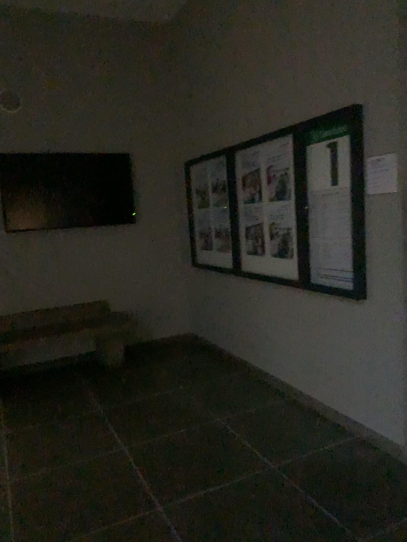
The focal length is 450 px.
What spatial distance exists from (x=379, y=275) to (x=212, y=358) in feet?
7.73

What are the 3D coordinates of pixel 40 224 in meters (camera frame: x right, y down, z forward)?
(-1.58, -0.40, 4.38)

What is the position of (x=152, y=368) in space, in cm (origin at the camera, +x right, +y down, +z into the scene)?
(-48, 99, 430)

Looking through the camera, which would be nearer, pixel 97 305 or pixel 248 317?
pixel 248 317

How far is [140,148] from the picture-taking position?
481 cm

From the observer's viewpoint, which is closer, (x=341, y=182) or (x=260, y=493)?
(x=260, y=493)

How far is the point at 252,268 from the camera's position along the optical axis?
3.85 meters

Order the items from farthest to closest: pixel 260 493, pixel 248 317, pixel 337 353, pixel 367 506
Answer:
1. pixel 248 317
2. pixel 337 353
3. pixel 260 493
4. pixel 367 506

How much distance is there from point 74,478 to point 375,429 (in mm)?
1791

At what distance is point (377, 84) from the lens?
7.93 feet

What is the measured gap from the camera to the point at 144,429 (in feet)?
10.1

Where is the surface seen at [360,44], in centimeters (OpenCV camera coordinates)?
(88, -123, 250)

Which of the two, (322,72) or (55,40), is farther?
(55,40)

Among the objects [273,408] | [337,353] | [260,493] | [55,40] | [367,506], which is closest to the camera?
[367,506]

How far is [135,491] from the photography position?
2404mm

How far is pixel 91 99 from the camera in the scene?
454 centimetres

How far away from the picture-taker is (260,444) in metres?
2.79

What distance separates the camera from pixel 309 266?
3.12m

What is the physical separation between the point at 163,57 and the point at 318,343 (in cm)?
346

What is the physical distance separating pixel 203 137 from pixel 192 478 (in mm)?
3109

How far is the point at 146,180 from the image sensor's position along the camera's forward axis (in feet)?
16.0

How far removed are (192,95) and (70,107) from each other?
1.23 metres

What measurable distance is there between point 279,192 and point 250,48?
116cm
